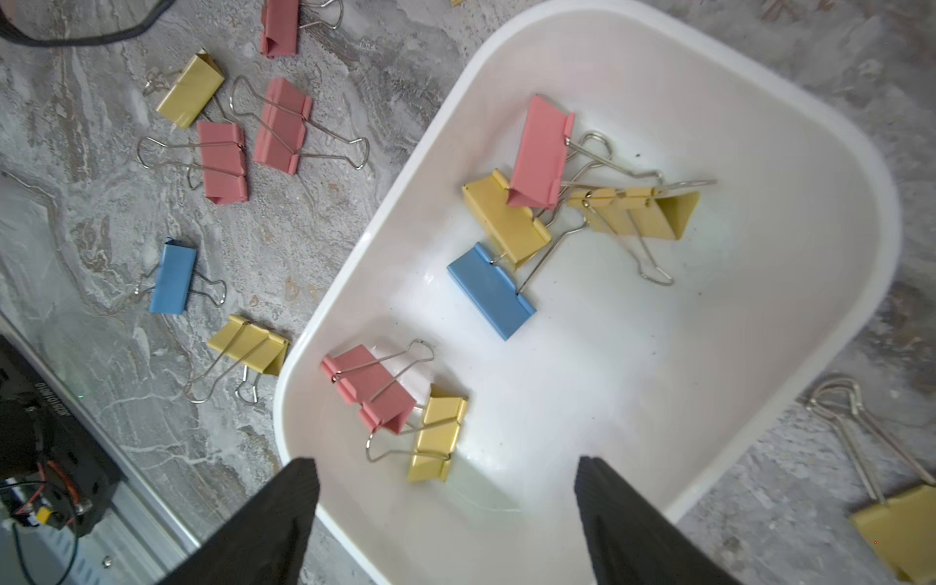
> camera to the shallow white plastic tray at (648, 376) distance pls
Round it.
18 cm
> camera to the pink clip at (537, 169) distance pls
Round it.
17 cm
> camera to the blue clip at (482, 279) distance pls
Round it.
19 cm
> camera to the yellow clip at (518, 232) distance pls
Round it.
17 cm
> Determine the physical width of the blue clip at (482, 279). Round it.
3 cm
